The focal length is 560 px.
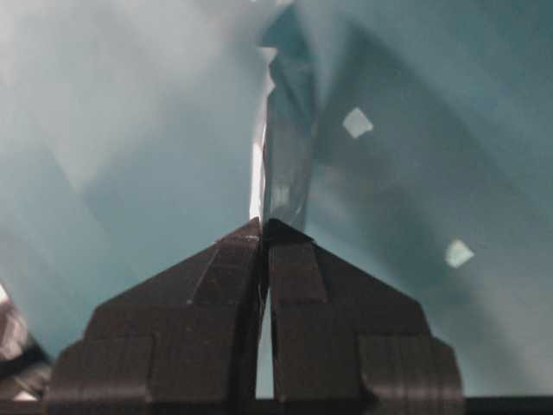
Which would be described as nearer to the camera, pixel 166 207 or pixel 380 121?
pixel 380 121

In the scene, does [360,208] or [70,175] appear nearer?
[360,208]

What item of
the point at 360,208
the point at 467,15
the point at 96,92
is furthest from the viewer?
the point at 96,92

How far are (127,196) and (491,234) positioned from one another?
0.216m

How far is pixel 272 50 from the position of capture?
29.8cm

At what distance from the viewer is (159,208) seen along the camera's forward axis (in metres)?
0.350

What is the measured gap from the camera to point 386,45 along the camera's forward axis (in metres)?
0.275

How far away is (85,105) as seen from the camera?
0.353 m

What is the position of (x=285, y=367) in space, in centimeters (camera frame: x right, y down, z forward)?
(0.2, 2.1, 8.0)

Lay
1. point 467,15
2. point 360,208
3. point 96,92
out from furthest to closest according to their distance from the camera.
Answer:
point 96,92
point 360,208
point 467,15

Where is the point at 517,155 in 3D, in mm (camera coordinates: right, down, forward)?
(115, -29, 264)

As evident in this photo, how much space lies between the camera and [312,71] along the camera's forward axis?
0.956ft

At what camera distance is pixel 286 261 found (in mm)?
114

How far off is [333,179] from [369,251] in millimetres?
43

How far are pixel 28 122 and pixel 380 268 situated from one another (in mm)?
249

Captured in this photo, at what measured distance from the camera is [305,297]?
0.311 ft

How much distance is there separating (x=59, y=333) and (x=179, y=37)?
9.17 inches

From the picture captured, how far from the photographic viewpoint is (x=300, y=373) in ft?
0.256

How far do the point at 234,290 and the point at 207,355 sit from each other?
21mm

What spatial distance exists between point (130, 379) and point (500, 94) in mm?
235

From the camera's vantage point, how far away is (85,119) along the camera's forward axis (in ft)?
1.165

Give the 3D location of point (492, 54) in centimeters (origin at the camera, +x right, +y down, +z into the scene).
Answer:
(10.1, -7.4, 25.8)

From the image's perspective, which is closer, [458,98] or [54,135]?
[458,98]
